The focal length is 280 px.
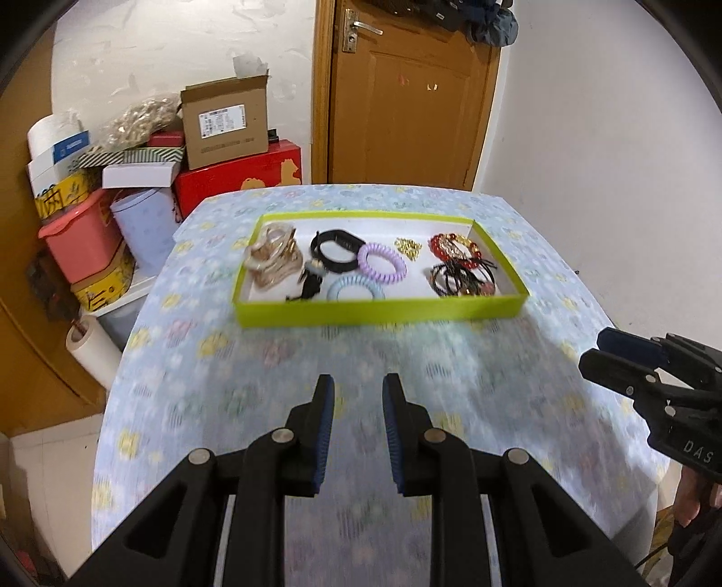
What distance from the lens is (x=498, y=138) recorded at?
1133 millimetres

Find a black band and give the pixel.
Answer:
(336, 249)

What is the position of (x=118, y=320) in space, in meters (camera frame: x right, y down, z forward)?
(-0.746, 0.032, 0.632)

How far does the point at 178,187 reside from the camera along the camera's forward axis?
61.4 centimetres

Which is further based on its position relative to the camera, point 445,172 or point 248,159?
point 445,172

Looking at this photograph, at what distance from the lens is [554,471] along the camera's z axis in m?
0.149

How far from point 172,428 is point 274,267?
6.62 inches

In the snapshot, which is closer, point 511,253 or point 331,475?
point 331,475

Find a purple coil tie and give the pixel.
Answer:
(382, 262)

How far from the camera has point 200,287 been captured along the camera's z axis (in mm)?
264

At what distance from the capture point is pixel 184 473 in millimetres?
52

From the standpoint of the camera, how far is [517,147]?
1.053m

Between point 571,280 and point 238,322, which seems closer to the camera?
point 238,322

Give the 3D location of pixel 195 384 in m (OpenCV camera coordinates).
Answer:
(-0.129, 0.060, 0.188)

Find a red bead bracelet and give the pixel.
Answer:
(456, 251)

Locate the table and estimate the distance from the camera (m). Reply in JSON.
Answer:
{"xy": [271, 407], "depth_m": 0.185}

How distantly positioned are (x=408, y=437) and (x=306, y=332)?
16.7cm

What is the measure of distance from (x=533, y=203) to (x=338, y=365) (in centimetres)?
138.7

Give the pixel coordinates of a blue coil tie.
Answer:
(354, 289)

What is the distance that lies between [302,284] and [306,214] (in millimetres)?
103

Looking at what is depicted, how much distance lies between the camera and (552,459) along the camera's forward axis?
0.156 meters

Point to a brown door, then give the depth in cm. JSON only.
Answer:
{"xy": [406, 100], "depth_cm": 85.4}

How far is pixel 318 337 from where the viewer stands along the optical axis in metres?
0.230
